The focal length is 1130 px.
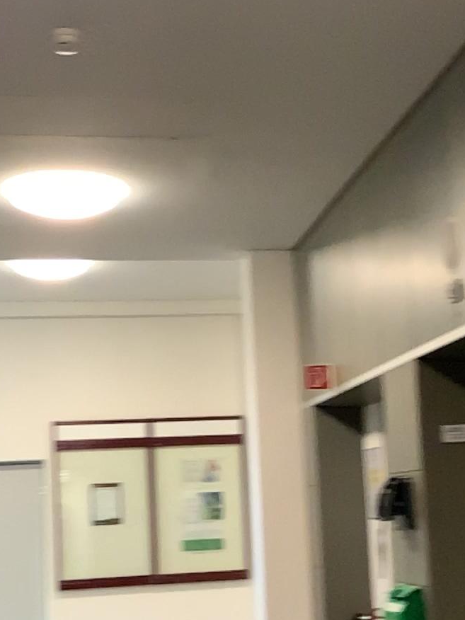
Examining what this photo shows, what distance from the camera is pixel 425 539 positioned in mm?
4791

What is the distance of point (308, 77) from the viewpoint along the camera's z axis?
4422mm

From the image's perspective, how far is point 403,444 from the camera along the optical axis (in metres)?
4.84

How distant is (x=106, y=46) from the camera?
160 inches

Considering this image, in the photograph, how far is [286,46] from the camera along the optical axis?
4124 mm

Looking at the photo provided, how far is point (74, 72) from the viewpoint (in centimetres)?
429
